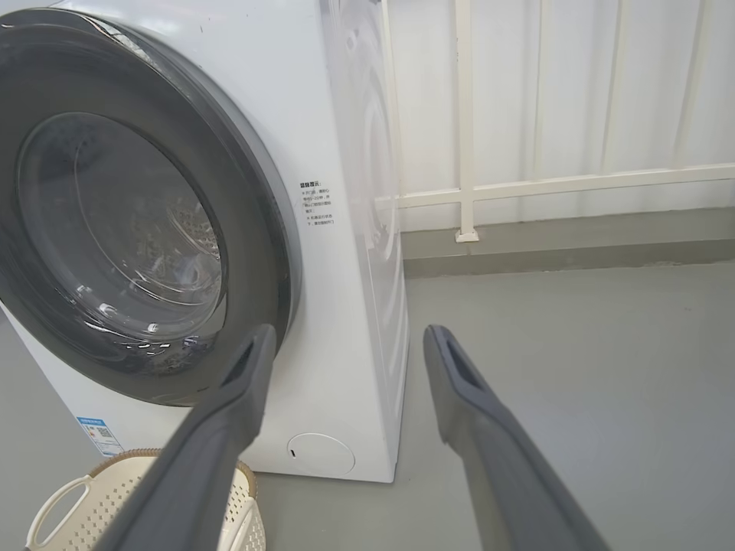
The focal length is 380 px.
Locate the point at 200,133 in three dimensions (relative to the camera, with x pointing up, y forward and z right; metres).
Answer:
(0.123, 0.310, -0.143)

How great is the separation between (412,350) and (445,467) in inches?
11.07

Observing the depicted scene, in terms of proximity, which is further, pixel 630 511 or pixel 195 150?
pixel 630 511

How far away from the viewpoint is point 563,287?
1014 mm

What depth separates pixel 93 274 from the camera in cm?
49.4

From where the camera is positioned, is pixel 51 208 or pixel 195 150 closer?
pixel 195 150

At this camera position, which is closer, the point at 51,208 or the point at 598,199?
the point at 51,208

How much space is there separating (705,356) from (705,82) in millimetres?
694

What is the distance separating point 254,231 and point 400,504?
444 millimetres

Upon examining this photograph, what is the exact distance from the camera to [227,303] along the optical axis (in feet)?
1.362

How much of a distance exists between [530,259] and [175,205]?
0.932 metres

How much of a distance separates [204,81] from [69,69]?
131 mm

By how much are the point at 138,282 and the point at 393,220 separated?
0.414 meters

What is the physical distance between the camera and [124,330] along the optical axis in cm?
49.0

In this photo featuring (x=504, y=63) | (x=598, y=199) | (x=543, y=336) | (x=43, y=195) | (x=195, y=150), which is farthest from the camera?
(x=598, y=199)

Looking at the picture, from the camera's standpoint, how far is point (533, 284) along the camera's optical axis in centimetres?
104.2

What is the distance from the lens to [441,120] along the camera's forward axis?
3.419 feet

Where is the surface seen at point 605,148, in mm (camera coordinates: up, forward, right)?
(341, 1034, 637)

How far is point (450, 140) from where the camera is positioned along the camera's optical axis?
41.86 inches

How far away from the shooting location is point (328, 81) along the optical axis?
31.4cm

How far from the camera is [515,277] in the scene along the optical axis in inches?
42.91

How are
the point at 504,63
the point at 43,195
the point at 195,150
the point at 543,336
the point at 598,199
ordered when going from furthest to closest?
1. the point at 598,199
2. the point at 504,63
3. the point at 543,336
4. the point at 43,195
5. the point at 195,150

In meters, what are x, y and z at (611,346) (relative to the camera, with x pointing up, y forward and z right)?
(-0.145, 0.797, 0.499)
